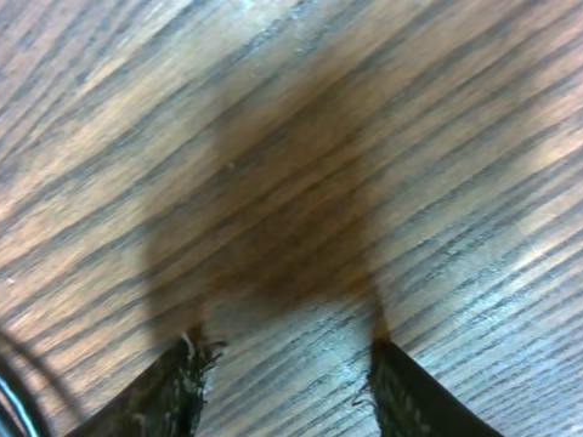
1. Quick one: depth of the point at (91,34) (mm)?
Looking through the camera, the point at (91,34) is about 77 millimetres away.
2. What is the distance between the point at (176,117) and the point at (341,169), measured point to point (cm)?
In the real scene, the point at (176,117) and the point at (341,169) are separated by 3.6 centimetres, point to point.
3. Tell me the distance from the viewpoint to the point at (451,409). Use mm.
In camera coordinates, the point at (451,409) has a depth of 63 millimetres.
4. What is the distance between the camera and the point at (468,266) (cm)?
In camera coordinates, the point at (468,266) has a depth of 8.8 centimetres.
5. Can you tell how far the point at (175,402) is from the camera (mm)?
Relative to the camera, the point at (175,402) sits at a depth of 70 millimetres.
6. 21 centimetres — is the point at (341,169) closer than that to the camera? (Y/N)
Y
